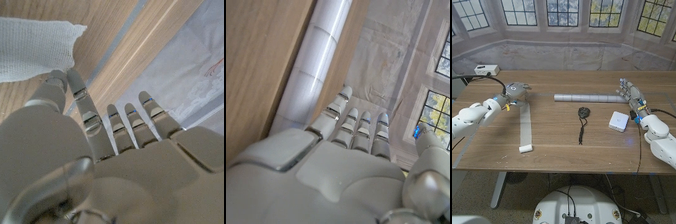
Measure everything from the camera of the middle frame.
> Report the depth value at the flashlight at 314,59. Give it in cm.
16.4 centimeters.
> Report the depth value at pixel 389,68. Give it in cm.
46.7 centimeters.
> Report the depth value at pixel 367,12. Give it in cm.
49.3 centimeters.
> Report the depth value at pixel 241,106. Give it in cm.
13.0 centimeters.
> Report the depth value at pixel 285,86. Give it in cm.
17.4 centimeters.
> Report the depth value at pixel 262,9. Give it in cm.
11.9 centimeters.
